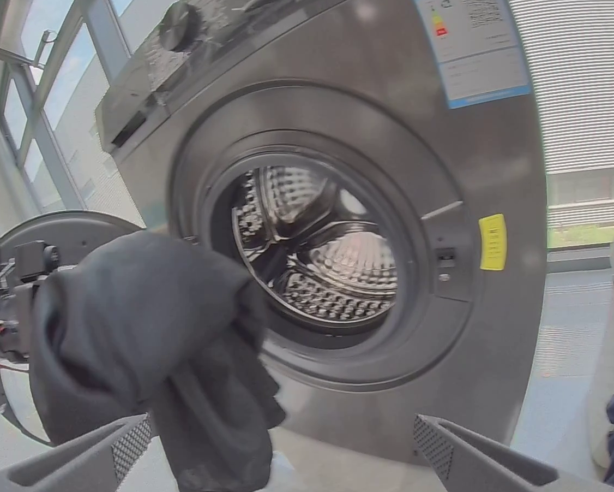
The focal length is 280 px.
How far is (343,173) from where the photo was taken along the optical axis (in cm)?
28.3

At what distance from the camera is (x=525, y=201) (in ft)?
0.694

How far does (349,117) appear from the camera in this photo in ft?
0.837

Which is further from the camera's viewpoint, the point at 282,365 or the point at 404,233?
the point at 282,365

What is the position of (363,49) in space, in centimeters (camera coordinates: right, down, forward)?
(5.1, -16.7, 21.6)

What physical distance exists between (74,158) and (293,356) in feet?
8.401

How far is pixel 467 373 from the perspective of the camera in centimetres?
30.9

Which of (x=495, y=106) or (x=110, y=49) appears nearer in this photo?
(x=495, y=106)

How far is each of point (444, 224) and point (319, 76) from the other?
0.179m

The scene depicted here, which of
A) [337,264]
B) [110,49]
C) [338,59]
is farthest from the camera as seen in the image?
[110,49]

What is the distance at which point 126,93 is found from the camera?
34.6cm

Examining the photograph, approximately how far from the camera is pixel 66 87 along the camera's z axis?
1555mm

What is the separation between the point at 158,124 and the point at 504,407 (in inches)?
24.03

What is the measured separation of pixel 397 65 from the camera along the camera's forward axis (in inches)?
8.33

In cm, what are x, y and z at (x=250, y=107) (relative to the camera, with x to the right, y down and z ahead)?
(-5.9, -15.3, 29.2)

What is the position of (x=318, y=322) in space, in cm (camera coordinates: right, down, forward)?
(2.2, 13.6, 49.1)

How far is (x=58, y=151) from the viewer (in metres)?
1.959

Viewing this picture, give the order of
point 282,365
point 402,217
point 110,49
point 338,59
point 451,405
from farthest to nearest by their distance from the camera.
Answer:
1. point 110,49
2. point 282,365
3. point 451,405
4. point 402,217
5. point 338,59

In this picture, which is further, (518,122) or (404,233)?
(404,233)

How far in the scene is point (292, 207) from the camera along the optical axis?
68.6 cm

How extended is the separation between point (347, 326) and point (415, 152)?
303mm

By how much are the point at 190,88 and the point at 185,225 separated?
220 mm

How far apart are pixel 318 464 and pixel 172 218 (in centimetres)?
60.0
